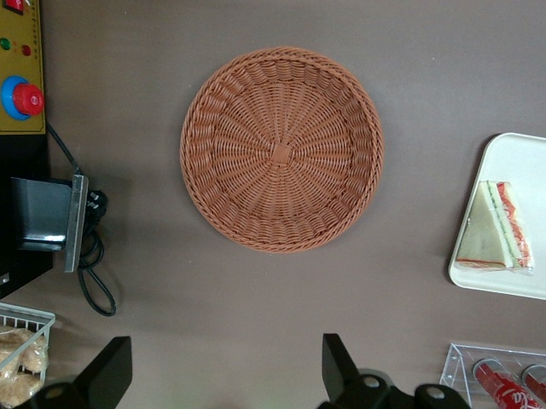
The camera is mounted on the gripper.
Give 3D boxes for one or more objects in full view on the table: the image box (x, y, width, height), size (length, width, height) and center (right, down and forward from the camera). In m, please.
brown wicker basket: [180, 48, 203, 204]; [0.283, 0.280, 0.058]; [0.012, -0.075, 0.503] m

